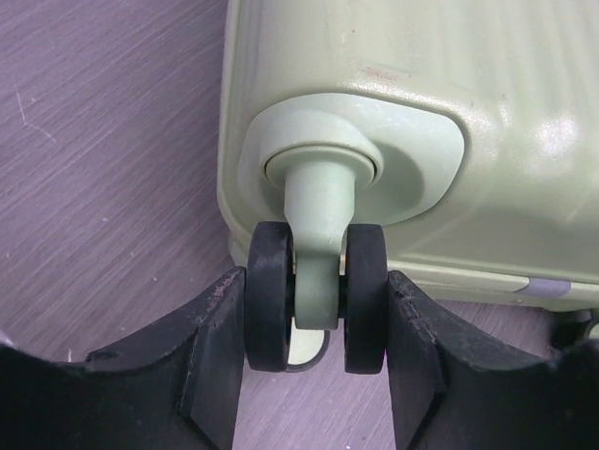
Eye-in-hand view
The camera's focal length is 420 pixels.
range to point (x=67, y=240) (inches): 12.9
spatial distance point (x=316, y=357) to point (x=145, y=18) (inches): 14.2
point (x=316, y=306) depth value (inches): 5.3
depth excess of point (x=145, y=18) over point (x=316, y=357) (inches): 2.9
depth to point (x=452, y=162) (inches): 5.8
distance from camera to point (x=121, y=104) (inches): 14.9
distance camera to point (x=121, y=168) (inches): 14.1
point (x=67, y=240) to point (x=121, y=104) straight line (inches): 5.1
